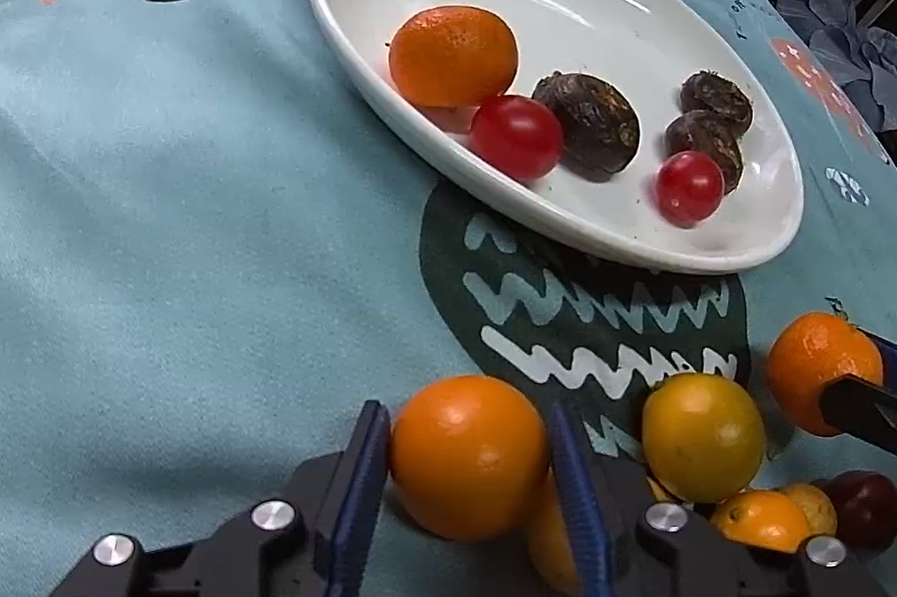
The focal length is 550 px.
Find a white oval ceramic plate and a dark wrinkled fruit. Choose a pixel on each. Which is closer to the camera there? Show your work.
White oval ceramic plate: at (578, 7), depth ~ 29.6 cm
Dark wrinkled fruit: at (592, 111), depth ~ 19.2 cm
Comparison: 19.2 < 29.6
Answer: dark wrinkled fruit
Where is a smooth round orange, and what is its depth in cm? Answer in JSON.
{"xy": [455, 55], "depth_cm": 16.5}
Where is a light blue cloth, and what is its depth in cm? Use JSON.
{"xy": [96, 255], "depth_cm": 12.5}
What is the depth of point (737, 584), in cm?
6.0
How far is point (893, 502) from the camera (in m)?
0.143
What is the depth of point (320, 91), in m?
0.183
